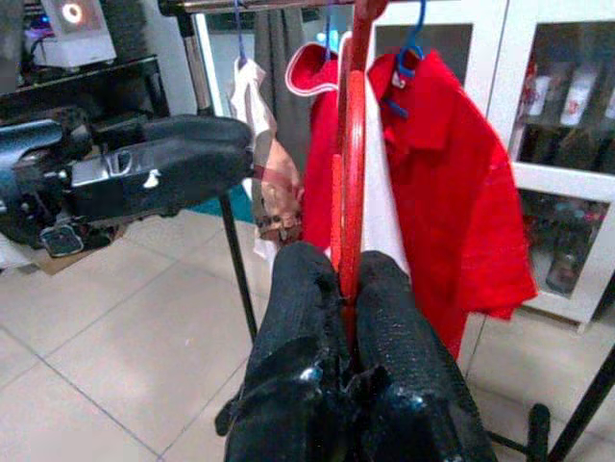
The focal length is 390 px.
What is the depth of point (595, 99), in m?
0.849
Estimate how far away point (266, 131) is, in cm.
49.0
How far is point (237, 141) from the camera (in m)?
0.164
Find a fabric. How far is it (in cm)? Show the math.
Pixel: (449, 164)
Edge pixels: (427, 56), (479, 310)
Apparent span = √((479 − 427)² + (310 − 56)²) = 259 px
Actual span ≈ 27.8 cm
Distance from the camera = focal length × actual span ÷ apparent span = 390 × 27.8 ÷ 259 = 41.9 cm
